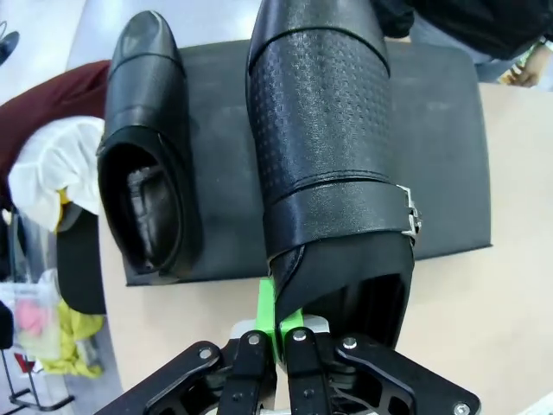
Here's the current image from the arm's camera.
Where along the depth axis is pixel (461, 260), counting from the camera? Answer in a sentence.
Its depth is about 39.0cm.
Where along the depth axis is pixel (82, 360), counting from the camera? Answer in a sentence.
Its depth is about 104.8cm.
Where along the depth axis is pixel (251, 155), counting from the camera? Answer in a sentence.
Its depth is about 31.4cm.
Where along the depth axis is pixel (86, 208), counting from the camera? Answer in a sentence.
Its depth is about 85.4cm.
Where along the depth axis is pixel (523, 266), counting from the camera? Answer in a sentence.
Its depth is about 39.0cm.
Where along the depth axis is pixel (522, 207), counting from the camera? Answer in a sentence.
Its depth is about 40.5cm.
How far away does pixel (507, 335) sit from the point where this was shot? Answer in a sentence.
The depth is 37.2cm.
